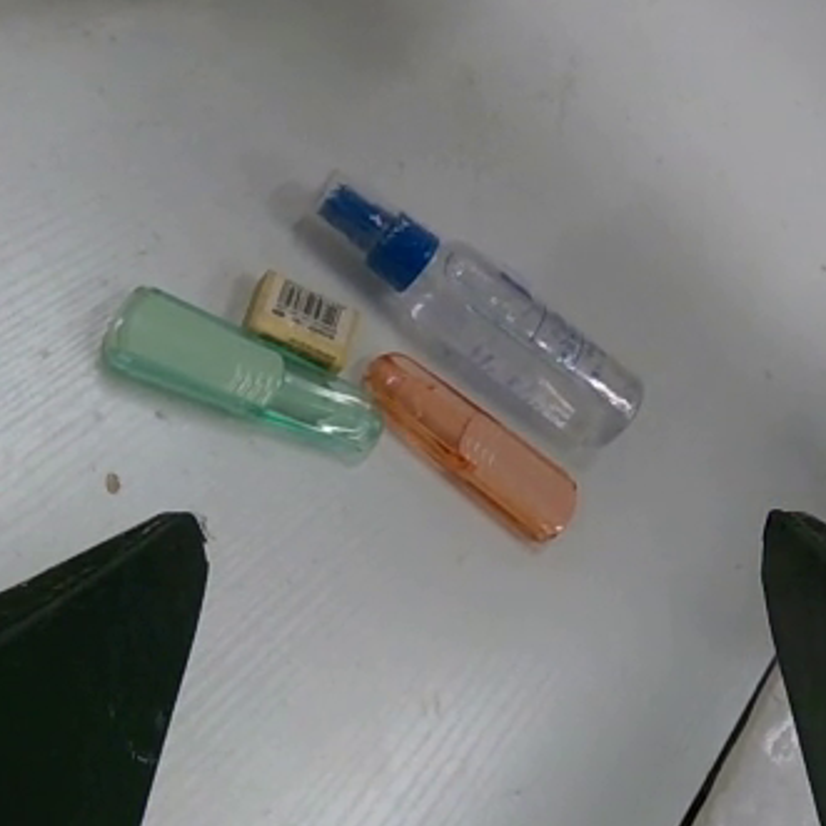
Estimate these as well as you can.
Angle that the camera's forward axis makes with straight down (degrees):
35
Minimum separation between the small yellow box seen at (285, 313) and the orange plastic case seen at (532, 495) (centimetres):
1
